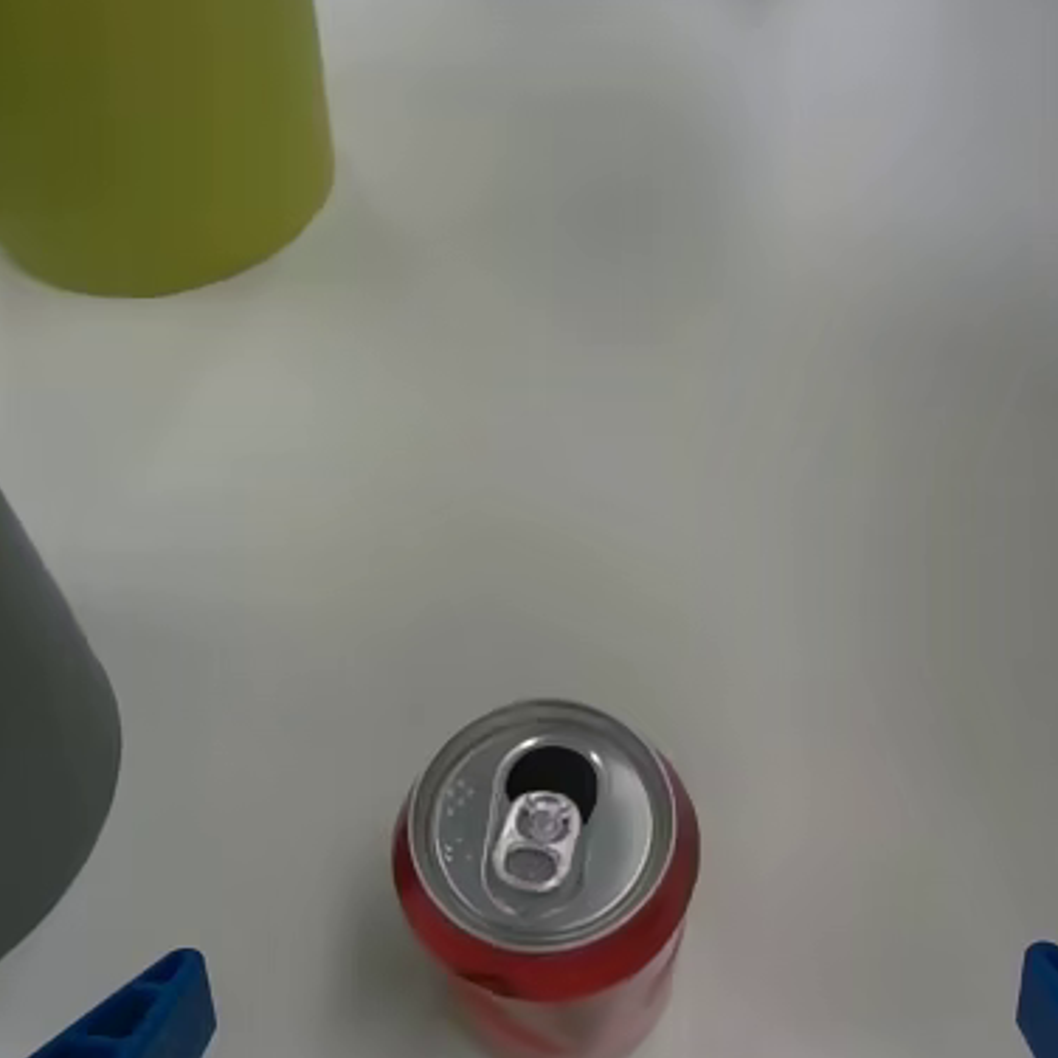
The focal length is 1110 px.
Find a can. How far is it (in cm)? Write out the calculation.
Pixel: (555, 887)
Edges: (396, 850), (681, 917)
Size in pixels = √((681 - 396)² + (917 - 850)²) = 293 px
Actual size ≈ 6.1 cm
Depth = focal length × actual size / size in pixels = 1110 × 6.1 / 293 = 23.1 cm
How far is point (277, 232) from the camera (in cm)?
48.0
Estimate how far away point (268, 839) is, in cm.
35.2
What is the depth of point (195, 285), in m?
0.473
